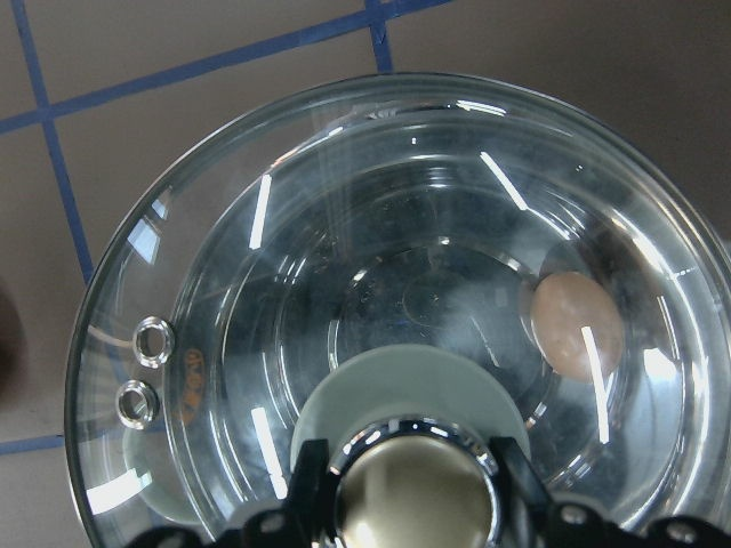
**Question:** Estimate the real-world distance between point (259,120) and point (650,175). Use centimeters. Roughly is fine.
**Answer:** 14

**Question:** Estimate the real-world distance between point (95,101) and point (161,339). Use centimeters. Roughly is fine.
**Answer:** 24

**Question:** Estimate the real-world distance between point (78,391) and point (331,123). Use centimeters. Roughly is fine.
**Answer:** 14

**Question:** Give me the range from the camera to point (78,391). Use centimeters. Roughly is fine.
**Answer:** 20

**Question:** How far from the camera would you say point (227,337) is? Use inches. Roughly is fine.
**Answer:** 9

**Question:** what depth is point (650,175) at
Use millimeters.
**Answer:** 180

